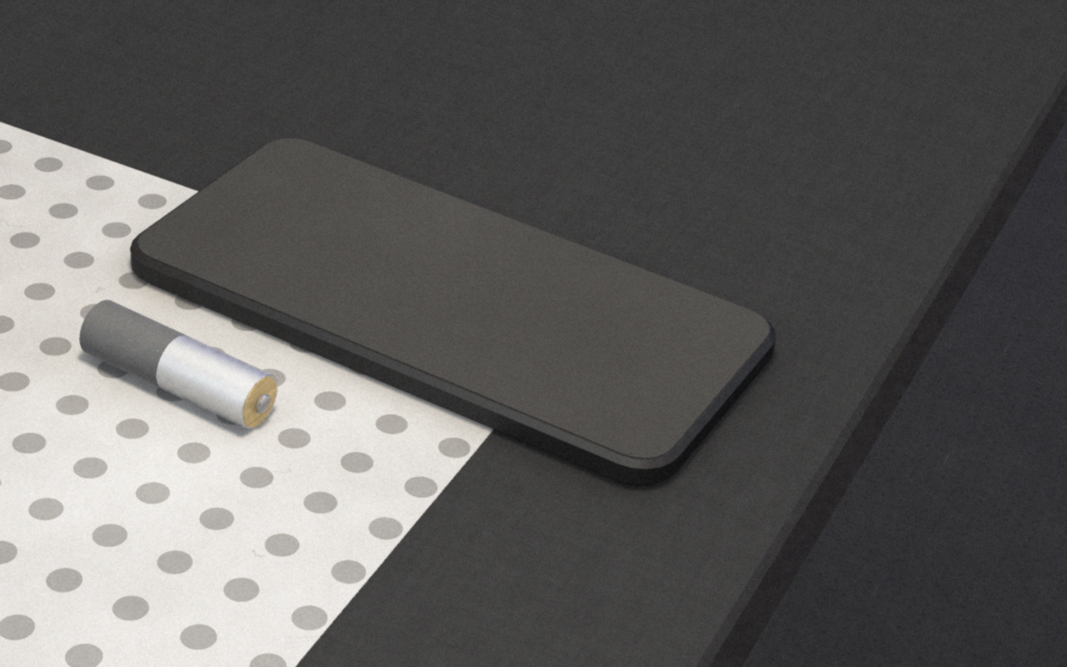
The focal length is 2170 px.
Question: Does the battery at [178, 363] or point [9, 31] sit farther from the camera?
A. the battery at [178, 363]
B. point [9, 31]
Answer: B

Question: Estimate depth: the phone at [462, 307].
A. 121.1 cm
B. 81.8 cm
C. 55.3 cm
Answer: C

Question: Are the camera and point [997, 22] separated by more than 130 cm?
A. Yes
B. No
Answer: B

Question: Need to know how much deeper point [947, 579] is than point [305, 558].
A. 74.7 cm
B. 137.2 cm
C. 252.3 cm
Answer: B

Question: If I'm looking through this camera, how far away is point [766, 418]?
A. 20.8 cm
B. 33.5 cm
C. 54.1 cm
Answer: C

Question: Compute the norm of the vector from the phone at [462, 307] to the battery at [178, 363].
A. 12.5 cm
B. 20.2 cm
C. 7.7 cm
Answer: C

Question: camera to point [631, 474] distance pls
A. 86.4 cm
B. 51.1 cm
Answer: B

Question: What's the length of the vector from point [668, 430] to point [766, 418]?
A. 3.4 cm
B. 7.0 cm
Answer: A

